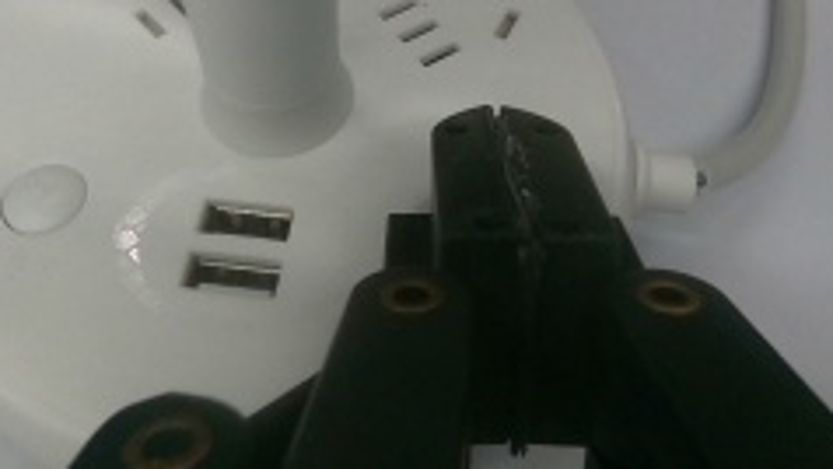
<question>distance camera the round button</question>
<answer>113mm</answer>
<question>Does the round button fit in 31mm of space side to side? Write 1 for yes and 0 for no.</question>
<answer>1</answer>
